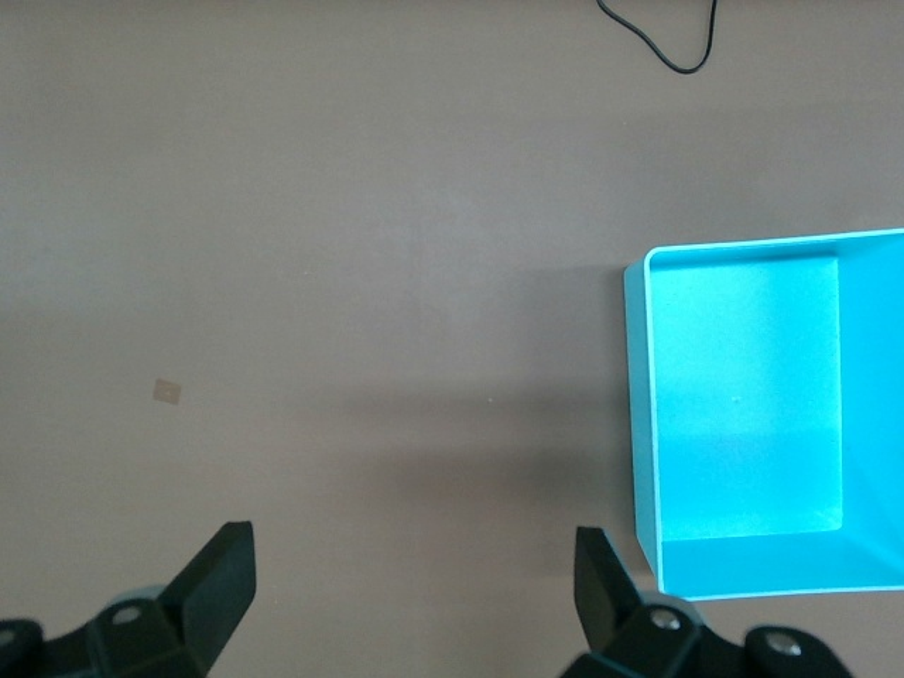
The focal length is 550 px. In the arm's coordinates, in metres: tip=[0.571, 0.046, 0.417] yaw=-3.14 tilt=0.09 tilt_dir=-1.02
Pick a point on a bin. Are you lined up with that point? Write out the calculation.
Bin: pixel (641, 425)
Where the gripper would land: (459, 380)
Error right in the picture ≈ 0.177 m
Error up in the picture ≈ -0.040 m
Picture right, in the arm's axes = (cos(yaw), sin(yaw)) = (cos(-3.14), sin(-3.14)) = (-1.000, -0.002)
Picture up, in the arm's axes = (-sin(yaw), cos(yaw)) = (0.002, -1.000)
Move = error right · picture right + error up · picture up = 0.177 · (-1.000, -0.002) + (-0.040) · (0.002, -1.000) = (-0.177, 0.040) m
New position = tip + move = (0.571, 0.046) + (-0.177, 0.040) = (0.394, 0.086) m
Distance to move = √((-0.177)² + 0.040²) = 0.181 m
Lined up (within 0.02 m)? 0.181 ≥ 0.02, so no
